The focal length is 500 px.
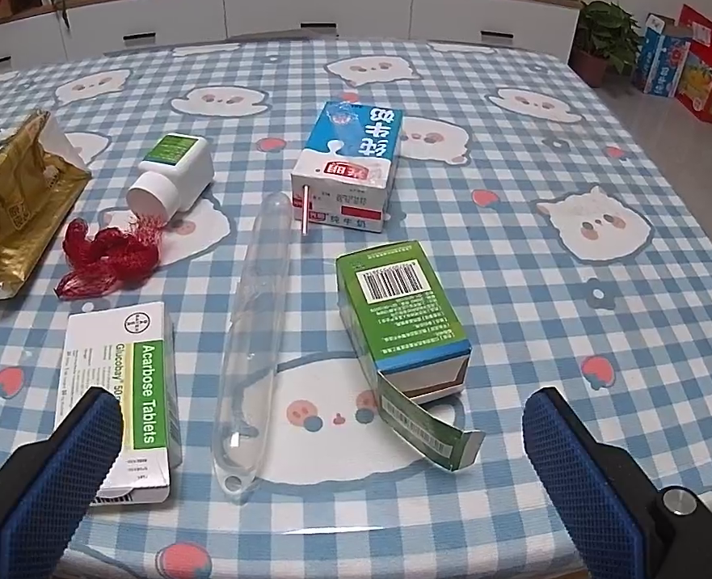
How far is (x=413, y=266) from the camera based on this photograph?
261 millimetres

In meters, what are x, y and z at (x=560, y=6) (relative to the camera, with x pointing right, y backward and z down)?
(0.684, -1.340, -0.905)

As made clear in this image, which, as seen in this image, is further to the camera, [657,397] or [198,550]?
[657,397]

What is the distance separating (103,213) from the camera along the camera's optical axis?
0.35 metres

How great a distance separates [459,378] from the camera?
0.25 m

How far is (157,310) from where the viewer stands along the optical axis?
26.7cm

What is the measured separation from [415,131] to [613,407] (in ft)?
0.99

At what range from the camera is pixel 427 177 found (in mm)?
398

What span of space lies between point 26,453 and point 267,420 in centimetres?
18.2

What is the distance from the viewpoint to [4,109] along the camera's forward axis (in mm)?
479

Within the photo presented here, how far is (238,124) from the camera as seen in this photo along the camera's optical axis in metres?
0.45

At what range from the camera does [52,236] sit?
0.33 meters

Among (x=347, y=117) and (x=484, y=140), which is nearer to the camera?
(x=347, y=117)

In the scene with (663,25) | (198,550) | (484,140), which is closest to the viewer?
(198,550)

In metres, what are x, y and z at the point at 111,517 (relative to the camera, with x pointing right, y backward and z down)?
(-0.118, -0.206, 0.115)

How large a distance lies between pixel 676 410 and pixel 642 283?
108 millimetres

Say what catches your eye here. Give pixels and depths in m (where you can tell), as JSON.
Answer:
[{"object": "white Acarbose tablet box", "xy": [128, 377], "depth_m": 0.236}, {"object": "clear plastic tube", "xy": [254, 344]}, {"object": "open green box", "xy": [400, 319], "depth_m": 0.238}]

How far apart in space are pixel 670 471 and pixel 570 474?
212mm
